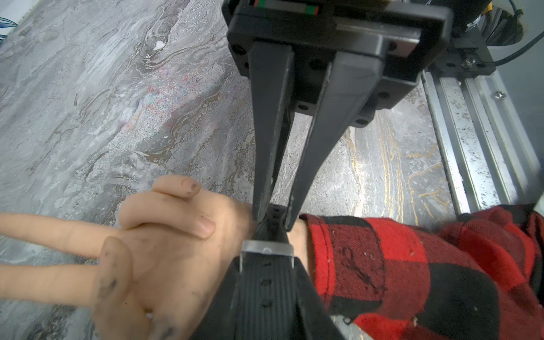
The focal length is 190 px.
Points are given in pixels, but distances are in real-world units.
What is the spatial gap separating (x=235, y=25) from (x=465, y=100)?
0.29 meters

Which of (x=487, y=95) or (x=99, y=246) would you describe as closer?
(x=99, y=246)

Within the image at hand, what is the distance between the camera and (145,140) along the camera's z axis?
0.792 feet

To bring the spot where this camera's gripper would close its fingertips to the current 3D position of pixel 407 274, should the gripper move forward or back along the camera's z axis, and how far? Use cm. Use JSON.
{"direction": "forward", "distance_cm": 1.9}

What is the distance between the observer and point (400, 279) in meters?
0.11

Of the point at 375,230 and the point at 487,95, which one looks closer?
the point at 375,230

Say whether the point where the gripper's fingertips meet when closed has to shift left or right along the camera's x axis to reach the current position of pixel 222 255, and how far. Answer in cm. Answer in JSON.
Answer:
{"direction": "left", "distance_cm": 2.4}

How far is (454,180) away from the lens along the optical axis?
7.76 inches

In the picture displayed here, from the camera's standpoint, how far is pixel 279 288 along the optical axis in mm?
68

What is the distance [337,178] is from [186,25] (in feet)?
1.10

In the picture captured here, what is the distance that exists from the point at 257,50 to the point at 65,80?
371mm

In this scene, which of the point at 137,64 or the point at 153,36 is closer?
the point at 137,64

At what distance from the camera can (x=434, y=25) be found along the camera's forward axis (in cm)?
8.1

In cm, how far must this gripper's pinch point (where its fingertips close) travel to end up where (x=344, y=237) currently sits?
5.0

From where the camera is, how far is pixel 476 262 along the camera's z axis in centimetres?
13.4

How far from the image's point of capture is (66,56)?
0.31 m

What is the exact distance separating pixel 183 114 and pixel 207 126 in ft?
0.13

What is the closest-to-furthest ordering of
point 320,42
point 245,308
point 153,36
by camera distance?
1. point 245,308
2. point 320,42
3. point 153,36

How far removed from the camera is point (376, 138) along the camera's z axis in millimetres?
221

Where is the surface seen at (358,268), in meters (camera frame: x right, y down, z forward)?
(0.052, 0.058, 0.109)

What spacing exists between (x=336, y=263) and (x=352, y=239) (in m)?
0.02

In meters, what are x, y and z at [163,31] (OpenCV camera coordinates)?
(-0.176, -0.205, 0.321)

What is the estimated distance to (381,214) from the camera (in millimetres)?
191

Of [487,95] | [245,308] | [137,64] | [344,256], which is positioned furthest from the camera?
[137,64]

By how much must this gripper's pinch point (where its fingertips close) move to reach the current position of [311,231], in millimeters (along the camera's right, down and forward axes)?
(26, -11, 18)

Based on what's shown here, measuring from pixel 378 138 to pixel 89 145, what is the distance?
35.9cm

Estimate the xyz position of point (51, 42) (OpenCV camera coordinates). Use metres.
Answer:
(-0.377, -0.192, 0.329)
